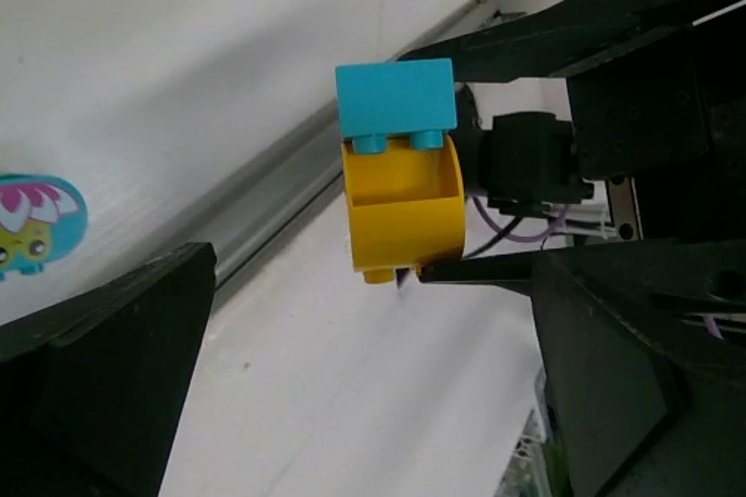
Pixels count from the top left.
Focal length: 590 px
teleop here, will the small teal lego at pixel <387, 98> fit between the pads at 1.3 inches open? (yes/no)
yes

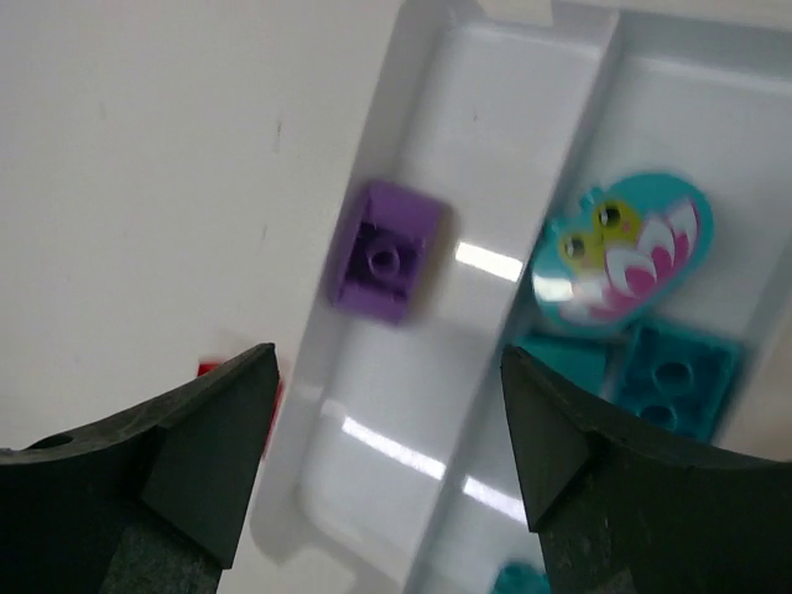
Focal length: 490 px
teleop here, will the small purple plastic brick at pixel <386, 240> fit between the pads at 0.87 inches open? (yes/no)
no

